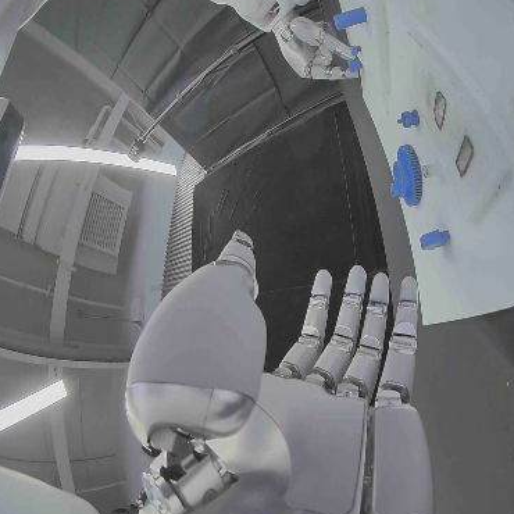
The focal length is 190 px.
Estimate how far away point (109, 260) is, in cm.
195.2
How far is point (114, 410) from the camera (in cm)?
163.1
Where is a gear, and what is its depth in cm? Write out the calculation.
Pixel: (406, 177)
Edge pixels: (407, 145), (407, 204)
Size in the image = 204 − 145 = 59 px
Physical size ≈ 5.6 cm
Depth = focal length × physical size / size in the image = 190 × 5.6 / 59 = 18.0 cm
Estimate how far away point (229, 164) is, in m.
1.489
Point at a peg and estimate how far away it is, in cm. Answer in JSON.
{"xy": [434, 241], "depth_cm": 11.8}
